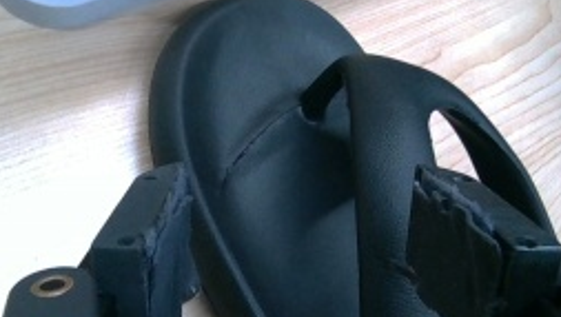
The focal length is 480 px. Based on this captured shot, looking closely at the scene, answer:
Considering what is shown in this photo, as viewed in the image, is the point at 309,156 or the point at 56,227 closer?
the point at 56,227

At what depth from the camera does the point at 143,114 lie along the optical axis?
181 mm

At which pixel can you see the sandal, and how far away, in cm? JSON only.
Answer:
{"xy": [271, 85], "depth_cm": 19.3}

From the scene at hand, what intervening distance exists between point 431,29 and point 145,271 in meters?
0.251

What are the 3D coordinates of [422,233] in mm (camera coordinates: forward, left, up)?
(99, -29, -15)

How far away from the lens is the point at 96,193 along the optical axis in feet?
0.527

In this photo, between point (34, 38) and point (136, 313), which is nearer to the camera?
point (136, 313)

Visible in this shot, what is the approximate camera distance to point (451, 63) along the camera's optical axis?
0.278 metres

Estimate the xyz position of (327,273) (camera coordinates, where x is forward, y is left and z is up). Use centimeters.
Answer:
(16.7, -1.6, -4.0)

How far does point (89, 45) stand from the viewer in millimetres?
183

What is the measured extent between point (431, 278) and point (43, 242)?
0.384 feet

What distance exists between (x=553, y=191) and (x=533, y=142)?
0.097 ft

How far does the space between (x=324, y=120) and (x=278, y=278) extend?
0.229ft

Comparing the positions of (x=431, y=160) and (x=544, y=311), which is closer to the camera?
(x=544, y=311)

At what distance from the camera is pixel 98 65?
0.181 m

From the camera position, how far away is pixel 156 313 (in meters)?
0.076

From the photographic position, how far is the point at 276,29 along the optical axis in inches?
8.00

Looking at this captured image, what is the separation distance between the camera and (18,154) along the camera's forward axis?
0.155 m
